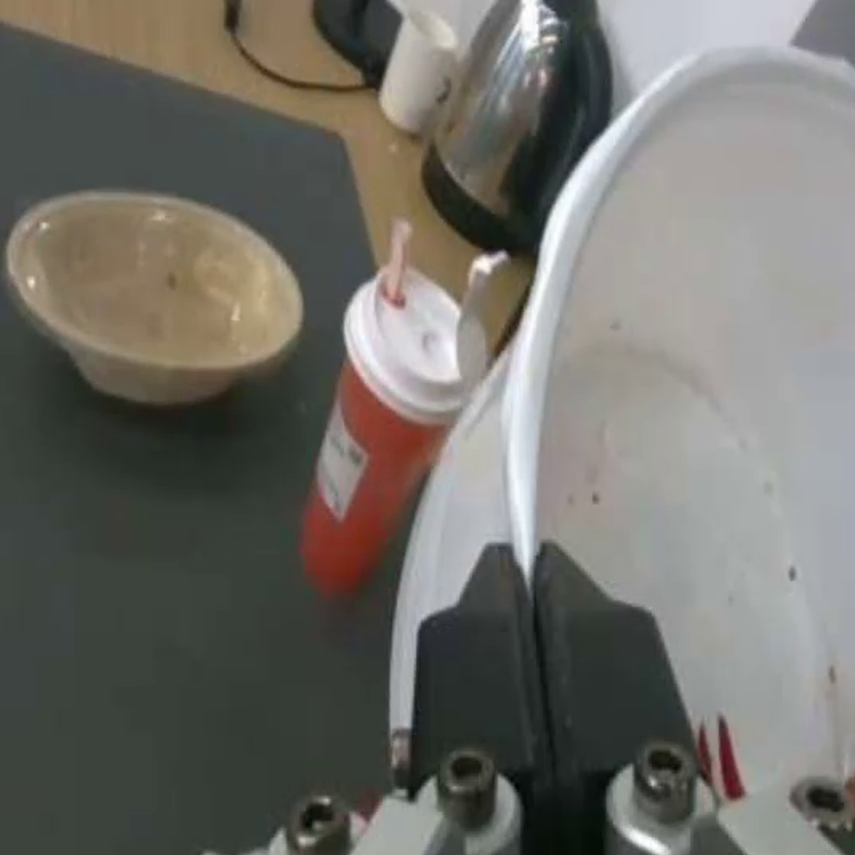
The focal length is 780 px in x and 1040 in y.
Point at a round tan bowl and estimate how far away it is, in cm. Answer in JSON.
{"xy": [168, 303], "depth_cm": 64.2}
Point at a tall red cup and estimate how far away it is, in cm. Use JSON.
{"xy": [397, 386], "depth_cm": 46.9}
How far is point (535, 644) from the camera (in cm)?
11.8
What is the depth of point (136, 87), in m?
0.78
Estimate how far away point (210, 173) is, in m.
0.77
